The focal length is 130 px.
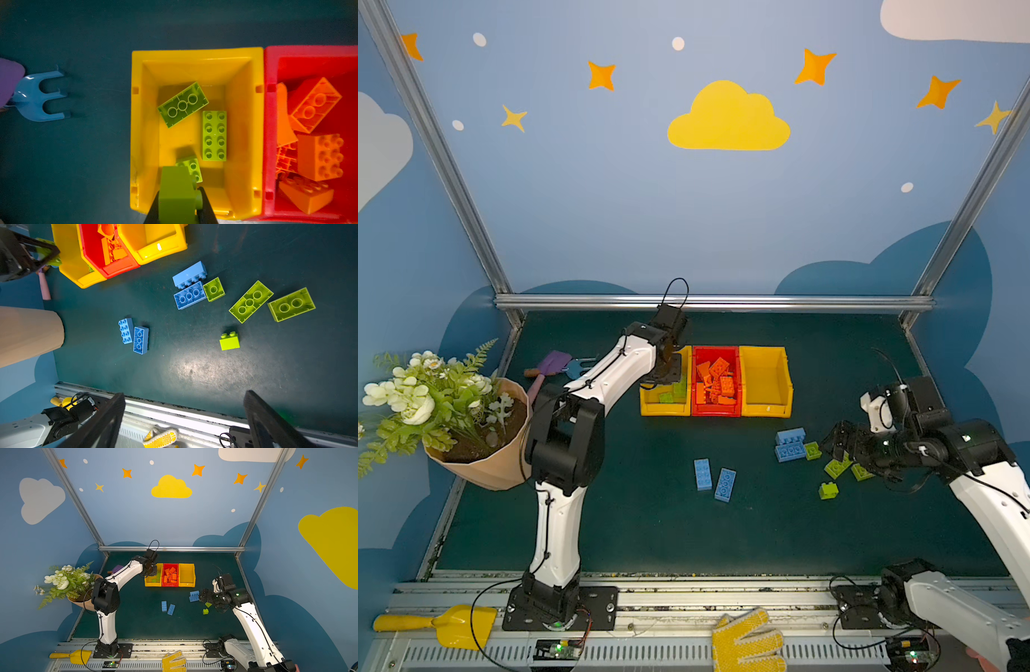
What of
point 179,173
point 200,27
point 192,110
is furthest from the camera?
point 200,27

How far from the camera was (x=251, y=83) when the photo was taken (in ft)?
0.386

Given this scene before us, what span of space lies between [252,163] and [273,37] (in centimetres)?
19.2

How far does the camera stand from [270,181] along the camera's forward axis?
114 mm

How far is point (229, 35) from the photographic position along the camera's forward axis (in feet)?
0.645

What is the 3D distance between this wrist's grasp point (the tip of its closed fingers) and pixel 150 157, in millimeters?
71

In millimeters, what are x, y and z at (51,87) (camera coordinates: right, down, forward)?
(-214, -52, 213)

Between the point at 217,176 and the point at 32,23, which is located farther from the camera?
the point at 32,23

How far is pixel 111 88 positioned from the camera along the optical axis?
0.681 feet

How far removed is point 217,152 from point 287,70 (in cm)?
12.1

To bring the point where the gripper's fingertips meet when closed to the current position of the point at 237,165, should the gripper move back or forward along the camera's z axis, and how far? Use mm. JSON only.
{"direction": "forward", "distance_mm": 49}

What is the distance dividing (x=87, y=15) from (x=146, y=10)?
0.099 m

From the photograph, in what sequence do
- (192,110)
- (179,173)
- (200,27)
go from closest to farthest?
1. (179,173)
2. (192,110)
3. (200,27)

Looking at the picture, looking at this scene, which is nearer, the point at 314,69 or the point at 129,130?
the point at 314,69

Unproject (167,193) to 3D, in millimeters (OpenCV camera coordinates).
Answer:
(-6, 38, 70)

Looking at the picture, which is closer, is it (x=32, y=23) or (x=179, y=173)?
(x=179, y=173)

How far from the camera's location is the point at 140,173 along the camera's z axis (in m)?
0.127

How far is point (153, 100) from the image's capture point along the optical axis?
16.5 cm

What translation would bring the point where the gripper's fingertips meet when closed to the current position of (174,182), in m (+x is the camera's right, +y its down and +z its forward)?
(-0.001, -0.014, -0.015)

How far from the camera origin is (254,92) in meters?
0.116

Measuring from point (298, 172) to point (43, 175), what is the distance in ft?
1.275

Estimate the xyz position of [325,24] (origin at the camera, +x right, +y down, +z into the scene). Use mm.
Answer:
(221, -135, 188)

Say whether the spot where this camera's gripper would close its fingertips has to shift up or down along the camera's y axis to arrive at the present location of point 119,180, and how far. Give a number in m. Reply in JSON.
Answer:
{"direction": "down", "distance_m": 0.041}

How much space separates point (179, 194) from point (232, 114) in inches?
4.93

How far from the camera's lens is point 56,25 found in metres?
0.214

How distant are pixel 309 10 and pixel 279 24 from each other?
4.6 cm

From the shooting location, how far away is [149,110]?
5.97 inches
